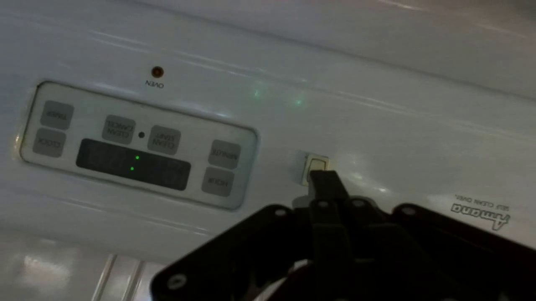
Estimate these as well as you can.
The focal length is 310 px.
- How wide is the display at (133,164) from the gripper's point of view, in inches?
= 0.7
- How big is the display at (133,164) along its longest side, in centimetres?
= 7.1
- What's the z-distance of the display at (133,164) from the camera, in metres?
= 0.196
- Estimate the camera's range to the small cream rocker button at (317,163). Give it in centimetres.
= 19.8
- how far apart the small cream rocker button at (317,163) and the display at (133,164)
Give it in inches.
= 4.6
